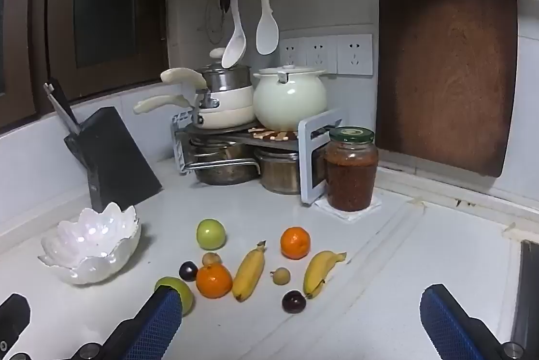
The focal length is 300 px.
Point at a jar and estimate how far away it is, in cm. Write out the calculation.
Pixel: (350, 153)
Opposite edges: (326, 169), (376, 169)
Apparent span = 376 - 326 = 50 px
True span: about 9.0 cm
Depth = focal length * true span / apparent span = 300 * 9.0 / 50 = 54.0 cm
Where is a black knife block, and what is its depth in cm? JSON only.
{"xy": [120, 176], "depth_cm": 56.7}
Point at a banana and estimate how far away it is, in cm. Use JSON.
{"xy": [248, 273], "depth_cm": 37.8}
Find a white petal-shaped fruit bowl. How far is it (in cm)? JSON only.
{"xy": [109, 235], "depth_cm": 46.6}
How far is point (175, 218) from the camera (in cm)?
56.1
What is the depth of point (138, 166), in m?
0.60
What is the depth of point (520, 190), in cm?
45.6
